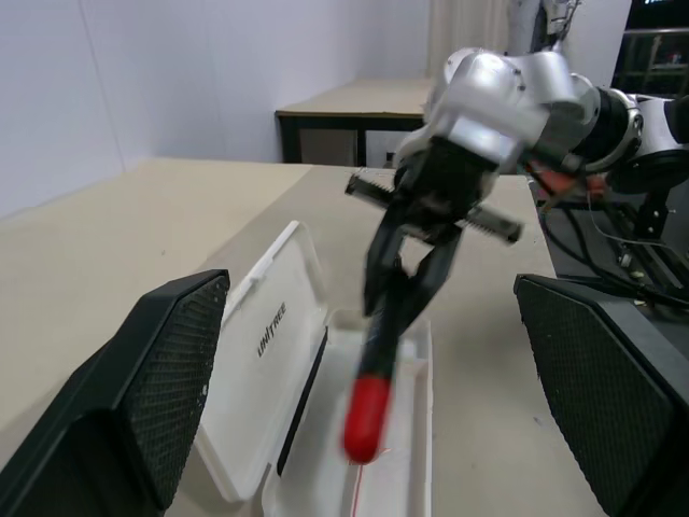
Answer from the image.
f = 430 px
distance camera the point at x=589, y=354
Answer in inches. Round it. approximately 3 in
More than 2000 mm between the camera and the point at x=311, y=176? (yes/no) no
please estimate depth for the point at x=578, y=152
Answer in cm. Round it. approximately 34 cm
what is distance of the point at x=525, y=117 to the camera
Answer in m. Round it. approximately 0.19 m
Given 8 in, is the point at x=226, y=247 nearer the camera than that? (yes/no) no
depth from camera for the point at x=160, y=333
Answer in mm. approximately 67 mm
